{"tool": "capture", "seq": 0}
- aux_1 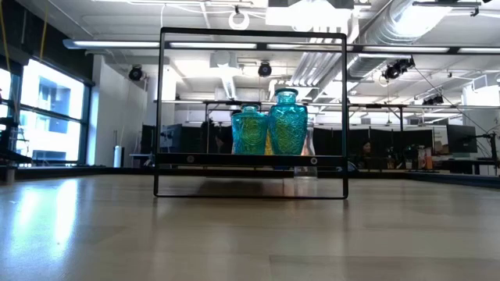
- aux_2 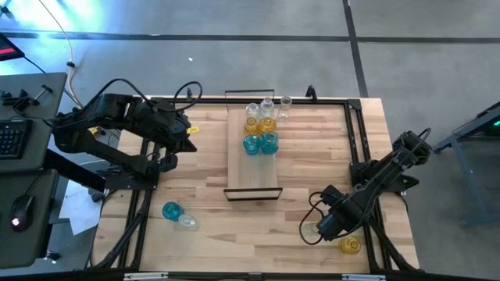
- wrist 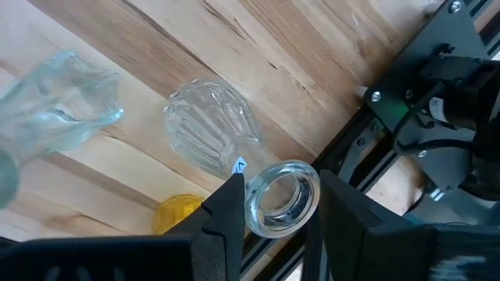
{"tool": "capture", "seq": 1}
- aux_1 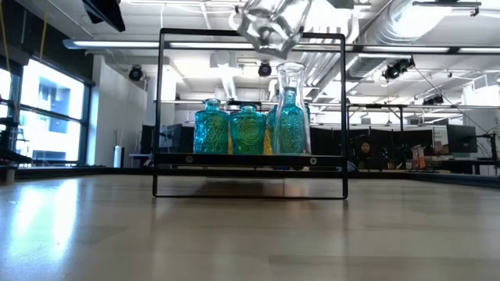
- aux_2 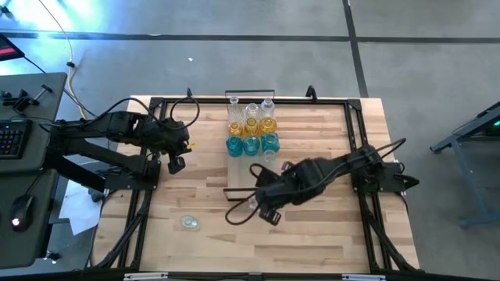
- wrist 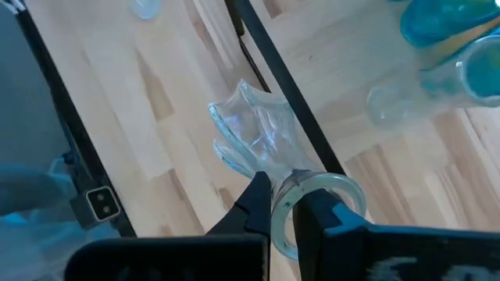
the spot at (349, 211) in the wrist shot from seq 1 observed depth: 7.0 centimetres
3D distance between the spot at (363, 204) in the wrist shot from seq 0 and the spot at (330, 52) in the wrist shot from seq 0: 19.9 centimetres
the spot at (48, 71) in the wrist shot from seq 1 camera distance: 37.4 centimetres
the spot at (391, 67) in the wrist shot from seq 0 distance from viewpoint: 24.0 centimetres
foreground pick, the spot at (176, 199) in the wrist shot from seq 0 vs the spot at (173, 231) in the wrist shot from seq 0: the spot at (173, 231) in the wrist shot from seq 0
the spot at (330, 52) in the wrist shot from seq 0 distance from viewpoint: 24.1 centimetres
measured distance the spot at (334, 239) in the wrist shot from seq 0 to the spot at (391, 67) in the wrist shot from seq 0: 21.6 centimetres
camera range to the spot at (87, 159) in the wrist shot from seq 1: 36.9 centimetres
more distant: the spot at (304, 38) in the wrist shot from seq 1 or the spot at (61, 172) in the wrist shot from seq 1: the spot at (61, 172) in the wrist shot from seq 1
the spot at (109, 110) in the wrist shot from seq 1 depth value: 37.1 centimetres
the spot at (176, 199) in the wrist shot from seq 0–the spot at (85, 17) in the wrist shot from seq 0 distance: 16.6 centimetres
